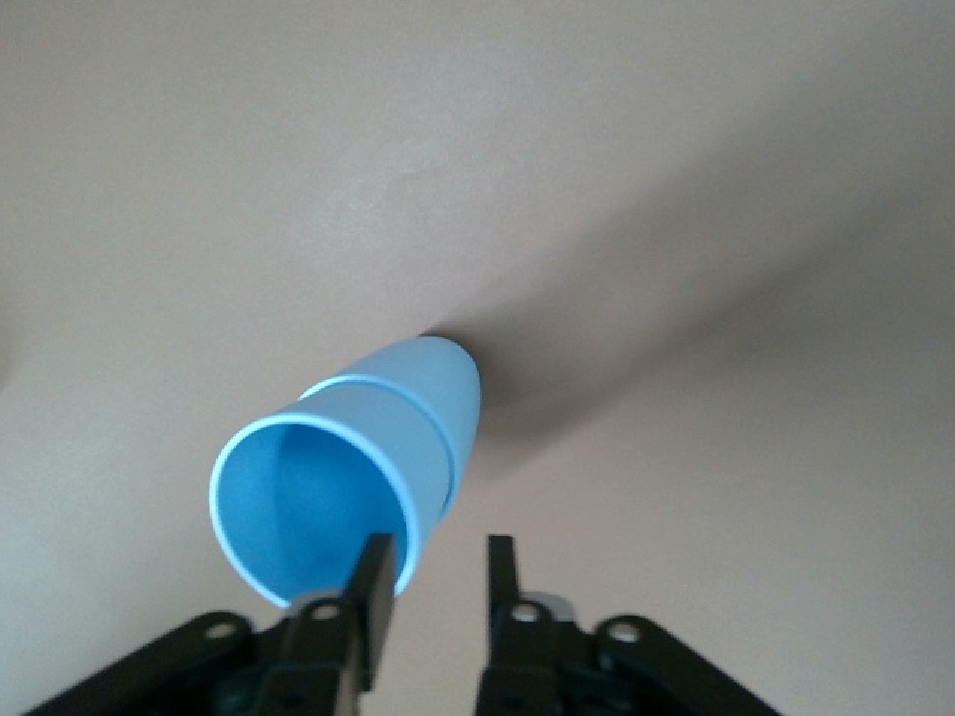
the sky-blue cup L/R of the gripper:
left
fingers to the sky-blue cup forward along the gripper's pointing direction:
1.0 in
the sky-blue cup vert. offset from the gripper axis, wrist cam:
up 1.0 in
